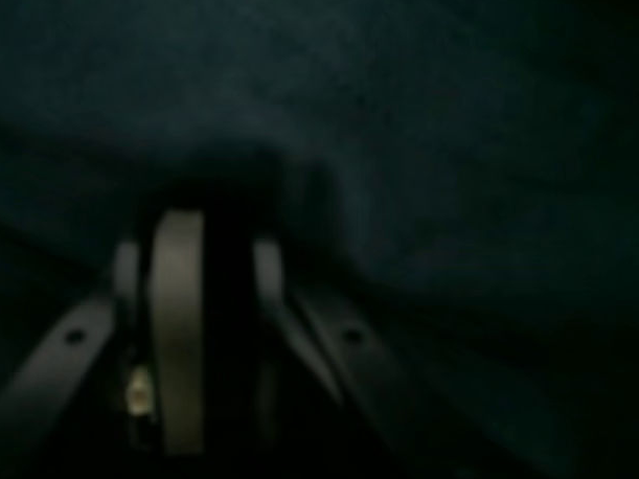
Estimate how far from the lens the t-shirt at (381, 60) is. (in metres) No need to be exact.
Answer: 0.11
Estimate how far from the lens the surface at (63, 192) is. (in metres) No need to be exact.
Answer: 0.12
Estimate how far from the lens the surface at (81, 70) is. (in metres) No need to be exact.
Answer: 0.12
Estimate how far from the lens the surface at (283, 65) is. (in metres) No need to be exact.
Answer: 0.12
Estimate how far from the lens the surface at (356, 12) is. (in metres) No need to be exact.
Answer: 0.11
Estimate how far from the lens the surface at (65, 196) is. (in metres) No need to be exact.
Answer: 0.12
